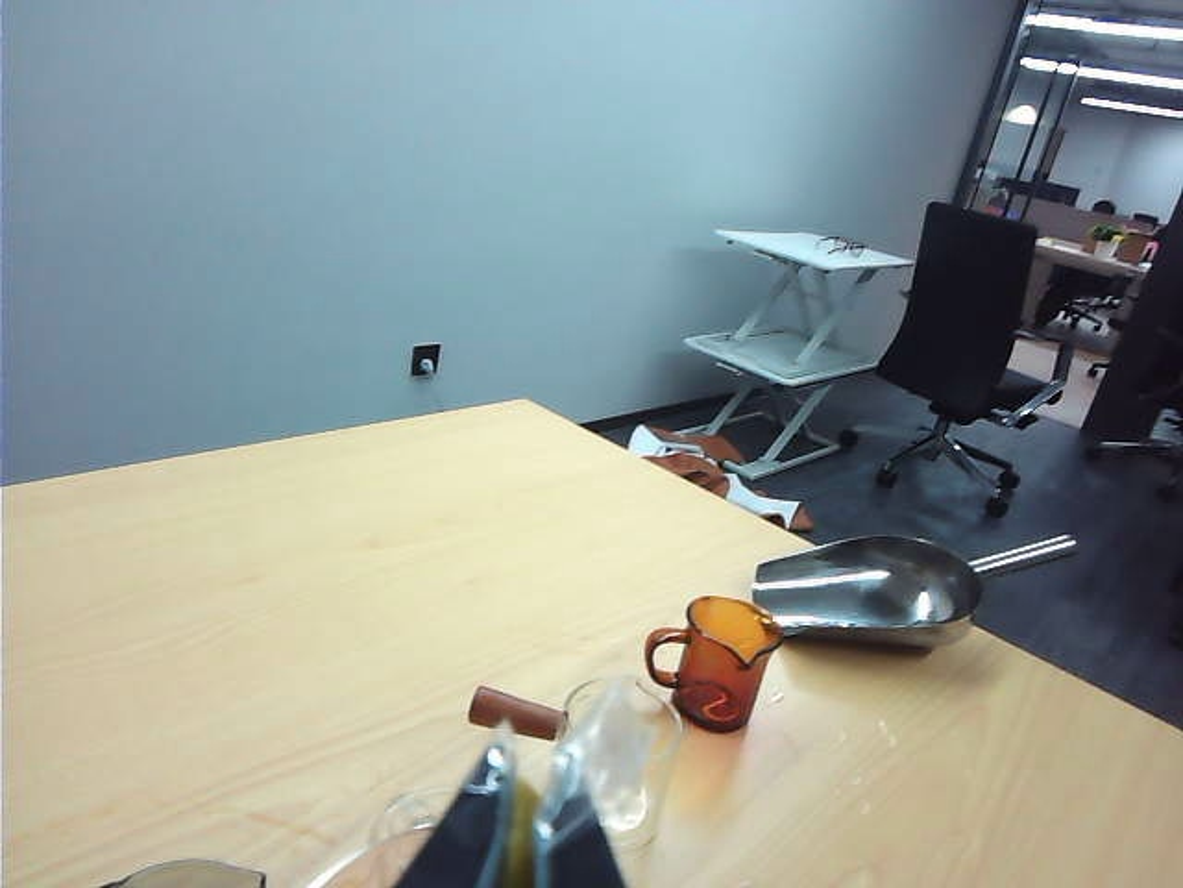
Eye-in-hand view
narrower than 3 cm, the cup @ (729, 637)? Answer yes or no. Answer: No
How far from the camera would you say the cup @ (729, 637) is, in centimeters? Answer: 49.6 cm
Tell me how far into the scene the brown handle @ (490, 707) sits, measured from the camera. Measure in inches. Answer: 16.6 in
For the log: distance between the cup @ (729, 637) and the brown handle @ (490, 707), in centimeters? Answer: 15.2 cm
